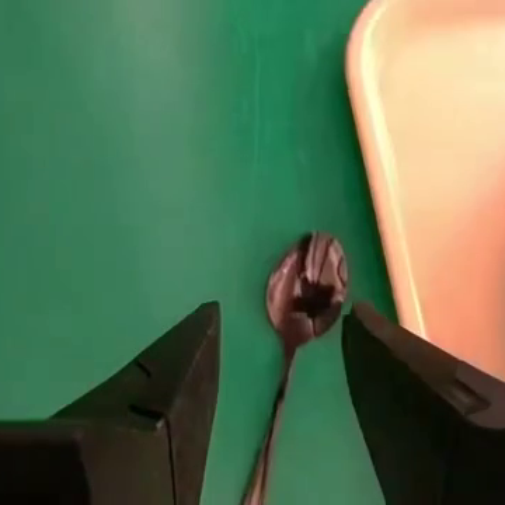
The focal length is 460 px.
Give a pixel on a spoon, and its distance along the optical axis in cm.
column 302, row 309, 21.9 cm
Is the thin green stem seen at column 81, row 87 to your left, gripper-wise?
I can't see the thin green stem here.
